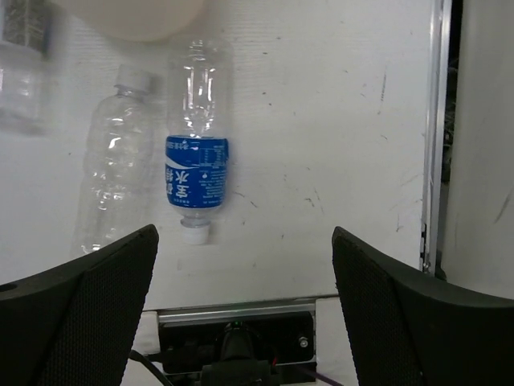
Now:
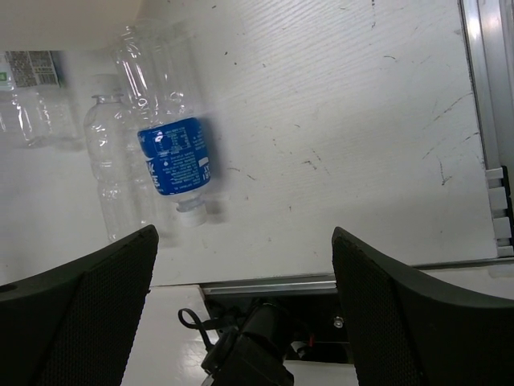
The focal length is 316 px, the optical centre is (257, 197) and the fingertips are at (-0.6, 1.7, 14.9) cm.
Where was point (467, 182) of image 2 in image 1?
[411, 231]
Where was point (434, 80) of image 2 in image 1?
[406, 160]
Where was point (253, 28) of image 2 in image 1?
[294, 83]
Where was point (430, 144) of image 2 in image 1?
[395, 201]
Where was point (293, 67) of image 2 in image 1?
[317, 123]
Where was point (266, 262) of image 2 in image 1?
[243, 287]
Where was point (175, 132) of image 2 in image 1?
[220, 148]
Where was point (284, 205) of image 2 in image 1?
[278, 234]
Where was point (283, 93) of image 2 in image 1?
[303, 140]
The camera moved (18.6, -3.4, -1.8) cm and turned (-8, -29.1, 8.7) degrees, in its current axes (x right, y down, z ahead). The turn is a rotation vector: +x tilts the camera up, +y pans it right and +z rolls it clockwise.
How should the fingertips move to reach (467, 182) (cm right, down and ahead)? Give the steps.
Match in image 1: (411, 231)
Lens distortion: small
Without the rotation = (411, 231) rotated by (8, 29.1, -8.7) degrees = (711, 138)
Shift in x = 711 - 467 = 244 px
Pixels from centre = 711 - 257 = 454 px
Depth = (focal length * move right - pixels from centre * move ahead) / shift = (316 * 18.6 - 454 * (-1.8)) / 244 = (5877.6 - (-817.2)) / 244 = 6694.8 / 244 = 27.4 cm
Right of the camera: about 18.5 cm
Down from the camera: about -1.3 cm
From the fingertips = (right, down, depth) - fingertips = (18.5, -1.3, 27.4) - (-0.6, 1.7, 14.9) = (19.1, -3.0, 12.5) cm
Between the fingers? no
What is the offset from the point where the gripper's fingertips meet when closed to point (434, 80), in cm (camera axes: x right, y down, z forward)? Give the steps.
Match in image 1: (406, 160)
Lens distortion: small
Without the rotation = (406, 160) rotated by (8, 29.1, -8.7) degrees = (694, 26)
Shift in x = 694 - 434 = 260 px
Pixels from centre = 694 - 257 = 437 px
Depth = (focal length * move right - pixels from centre * move ahead) / shift = (316 * 18.6 - 437 * (-1.8)) / 260 = (5877.6 - (-786.6)) / 260 = 6664.2 / 260 = 25.6 cm
Right of the camera: about 14.6 cm
Down from the camera: about -9.7 cm
From the fingertips = (right, down, depth) - fingertips = (14.6, -9.7, 25.6) - (-0.6, 1.7, 14.9) = (15.2, -11.4, 10.7) cm
Between the fingers? no
